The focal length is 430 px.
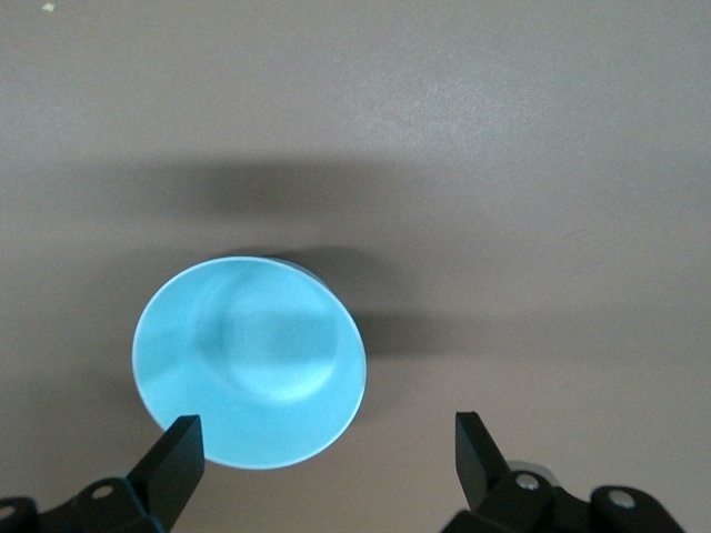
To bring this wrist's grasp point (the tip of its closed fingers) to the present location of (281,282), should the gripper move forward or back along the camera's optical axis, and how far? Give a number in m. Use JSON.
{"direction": "forward", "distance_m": 0.088}

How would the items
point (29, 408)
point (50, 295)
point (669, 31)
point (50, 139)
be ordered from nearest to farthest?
1. point (669, 31)
2. point (50, 139)
3. point (50, 295)
4. point (29, 408)

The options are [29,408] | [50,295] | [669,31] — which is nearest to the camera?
[669,31]

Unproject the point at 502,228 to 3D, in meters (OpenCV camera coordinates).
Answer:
(0.081, -0.022, 0.240)

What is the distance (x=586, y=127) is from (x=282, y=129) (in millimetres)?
160

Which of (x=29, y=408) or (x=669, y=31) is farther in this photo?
(x=29, y=408)

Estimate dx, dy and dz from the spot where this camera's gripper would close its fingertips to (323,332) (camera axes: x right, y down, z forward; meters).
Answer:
(-0.010, -0.021, 0.096)

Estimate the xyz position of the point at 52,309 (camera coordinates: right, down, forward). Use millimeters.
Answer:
(-187, 25, 261)

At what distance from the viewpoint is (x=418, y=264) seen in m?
0.25

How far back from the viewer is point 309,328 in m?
0.26

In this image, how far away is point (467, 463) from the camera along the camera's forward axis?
134 mm

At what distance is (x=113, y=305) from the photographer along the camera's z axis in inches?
10.20

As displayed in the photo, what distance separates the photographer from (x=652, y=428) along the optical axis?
0.897 ft

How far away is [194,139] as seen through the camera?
0.23 metres

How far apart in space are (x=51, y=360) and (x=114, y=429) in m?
0.06

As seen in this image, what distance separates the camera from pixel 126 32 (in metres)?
0.22

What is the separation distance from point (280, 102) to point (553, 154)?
14.8 cm

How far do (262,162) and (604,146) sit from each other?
0.18 meters

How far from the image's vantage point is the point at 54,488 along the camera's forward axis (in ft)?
0.98

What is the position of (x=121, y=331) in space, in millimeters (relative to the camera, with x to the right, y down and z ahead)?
(-146, 39, 264)

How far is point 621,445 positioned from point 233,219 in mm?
284

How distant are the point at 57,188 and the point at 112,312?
0.08 m

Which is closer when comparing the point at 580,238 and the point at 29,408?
the point at 580,238

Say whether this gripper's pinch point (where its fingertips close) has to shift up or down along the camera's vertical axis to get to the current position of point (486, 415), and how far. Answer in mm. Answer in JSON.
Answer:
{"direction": "down", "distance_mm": 35}

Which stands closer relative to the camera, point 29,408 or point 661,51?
point 661,51

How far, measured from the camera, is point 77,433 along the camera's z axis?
0.28 metres

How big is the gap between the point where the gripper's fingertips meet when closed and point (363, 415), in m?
0.12
